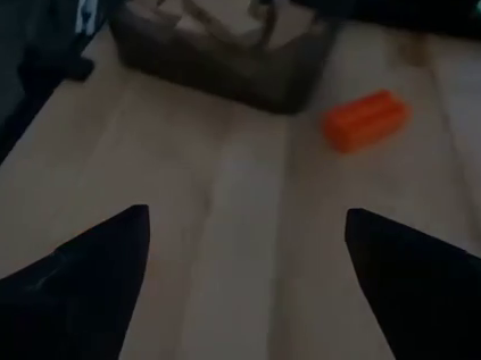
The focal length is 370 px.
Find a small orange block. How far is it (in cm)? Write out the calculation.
Location: (364, 120)
Endpoints: (326, 137), (402, 103)
Size in pixels = sqrt((402 - 326)^2 + (137 - 103)^2) = 83 px
Physical size ≈ 6.9 cm
Depth = focal length * physical size / size in pixels = 370 * 6.9 / 83 = 30.8 cm
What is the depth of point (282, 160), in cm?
27.8
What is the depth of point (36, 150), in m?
0.268
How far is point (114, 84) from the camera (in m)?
0.321
